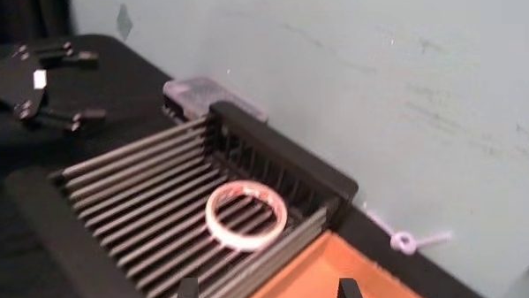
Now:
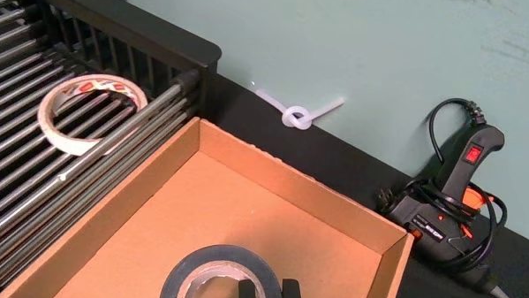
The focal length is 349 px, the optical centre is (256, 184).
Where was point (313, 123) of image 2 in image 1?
[417, 250]
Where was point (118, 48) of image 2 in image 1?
[272, 167]
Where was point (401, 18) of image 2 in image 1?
[515, 186]
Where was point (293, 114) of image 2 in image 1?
[401, 239]
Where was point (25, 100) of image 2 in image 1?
[191, 193]
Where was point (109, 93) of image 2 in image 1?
[253, 197]
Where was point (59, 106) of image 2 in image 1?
[218, 203]
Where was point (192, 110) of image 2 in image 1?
[325, 226]
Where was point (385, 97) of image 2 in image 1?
[492, 243]
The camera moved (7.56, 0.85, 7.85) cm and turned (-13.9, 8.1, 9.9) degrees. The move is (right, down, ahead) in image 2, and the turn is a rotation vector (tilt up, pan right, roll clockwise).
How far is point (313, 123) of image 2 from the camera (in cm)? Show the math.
Same point in image 1: (417, 250)
Lens distortion: small
Without the rotation = (417, 250) rotated by (13.9, -8.1, -9.9) degrees = (361, 141)
Parallax in x = 361 - 313 = 48 px
Pixels from centre = 361 - 256 = 105 px
Depth = (focal length · move right - pixels from centre · move ahead) / parallax = (349 · 7.56 - 105 · 7.85) / 48 = (2638.44 - 824.25) / 48 = 1814.19 / 48 = 37.8 cm
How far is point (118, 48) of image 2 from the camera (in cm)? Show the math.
Same point in image 1: (272, 167)
Lens distortion: small
Without the rotation = (272, 167) rotated by (13.9, -8.1, -9.9) degrees = (211, 81)
Parallax in x = 211 - 118 = 93 px
Pixels from centre = 211 - 256 = -45 px
Depth = (focal length · move right - pixels from centre · move ahead) / parallax = (349 · 7.56 - (-45) · 7.85) / 93 = (2638.44 - (-353.25)) / 93 = 2991.69 / 93 = 32.2 cm
